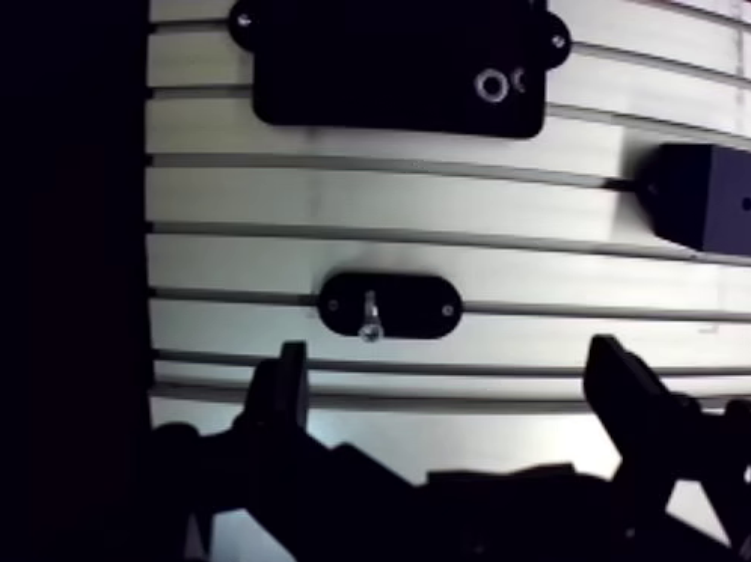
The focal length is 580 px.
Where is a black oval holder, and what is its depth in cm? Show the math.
Location: (392, 306)
Opposite edges: (315, 302), (463, 310)
Apparent size = √((463 - 315)² + (310 - 302)²) = 148 px
Physical size ≈ 10.6 cm
Distance from the camera = focal length × physical size / apparent size = 580 × 10.6 / 148 = 41.5 cm
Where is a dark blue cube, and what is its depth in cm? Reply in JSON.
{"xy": [718, 196], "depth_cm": 32.9}
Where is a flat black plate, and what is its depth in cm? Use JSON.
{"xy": [391, 62], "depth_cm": 37.5}
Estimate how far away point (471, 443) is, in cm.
43.6
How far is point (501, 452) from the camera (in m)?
0.438
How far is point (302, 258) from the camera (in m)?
0.416
